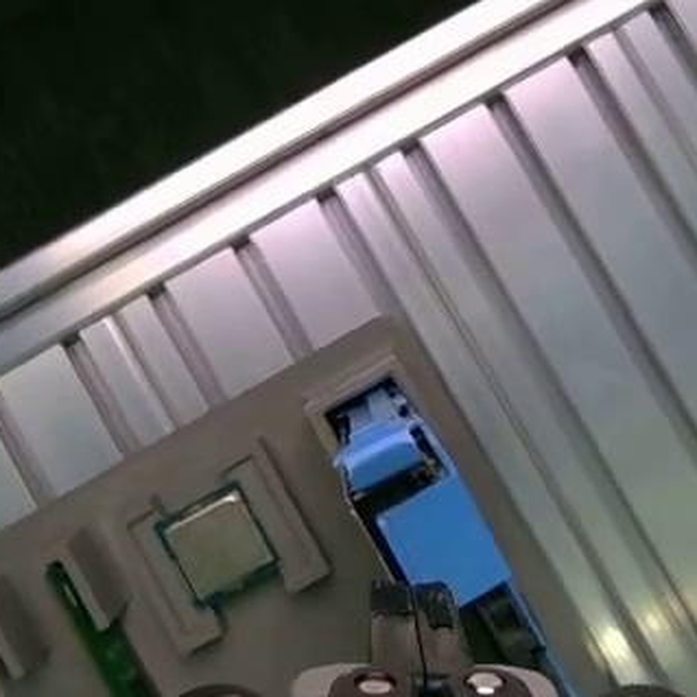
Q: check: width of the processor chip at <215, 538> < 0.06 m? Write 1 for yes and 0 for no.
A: 1
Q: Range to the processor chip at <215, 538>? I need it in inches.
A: 12.8
